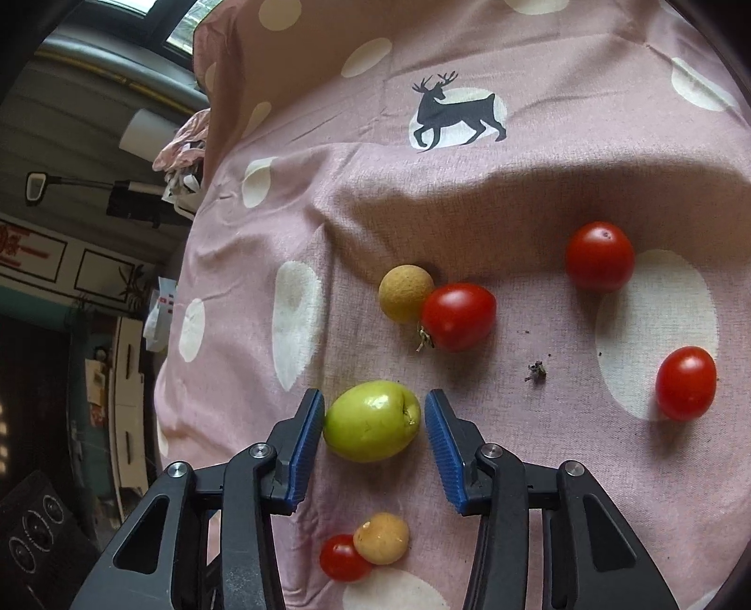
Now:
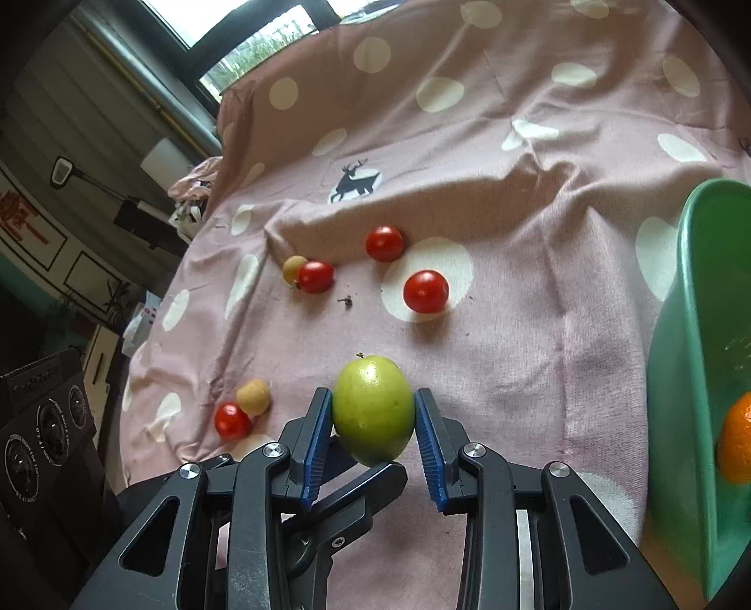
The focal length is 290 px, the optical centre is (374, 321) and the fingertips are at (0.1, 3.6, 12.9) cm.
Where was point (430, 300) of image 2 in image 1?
[697, 408]
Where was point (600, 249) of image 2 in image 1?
out of view
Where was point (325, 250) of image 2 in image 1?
[457, 248]
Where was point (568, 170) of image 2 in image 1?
out of view
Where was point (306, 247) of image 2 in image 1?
[415, 242]
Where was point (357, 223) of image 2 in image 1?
[533, 201]
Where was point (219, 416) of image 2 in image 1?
[327, 559]
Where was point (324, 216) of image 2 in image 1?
[453, 183]
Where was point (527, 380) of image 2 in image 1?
out of view
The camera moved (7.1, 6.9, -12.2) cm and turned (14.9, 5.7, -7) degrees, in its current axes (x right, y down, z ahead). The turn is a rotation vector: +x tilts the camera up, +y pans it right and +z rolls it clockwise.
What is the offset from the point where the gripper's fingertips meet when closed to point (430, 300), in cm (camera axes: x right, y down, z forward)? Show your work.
Same point in image 1: (697, 408)
Lens distortion: too large to triangulate
Estimated depth ≈ 17.1 cm
Right of the camera = (x - centre x) × depth / focal length = (430 - 374) × 17.1 / 290 = 3.3 cm
Down from the camera = (y - centre y) × depth / focal length = (300 - 321) × 17.1 / 290 = -1.2 cm
Offset = (right, down, depth) - fingertips = (3.3, -1.2, 17.1) - (0.1, 3.6, 12.9) = (3.2, -4.8, 4.2) cm
Between the fingers? no
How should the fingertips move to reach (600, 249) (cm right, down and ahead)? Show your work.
Same point in image 1: out of view, so can't triangulate
Estimated depth ≈ 11.6 cm
Right of the camera ≈ 12.0 cm
Down from the camera ≈ -3.8 cm
Offset = (right, down, depth) - fingertips = (12.0, -3.8, 11.6) - (0.1, 3.6, 12.9) = (11.9, -7.4, -1.3) cm
Between the fingers? no
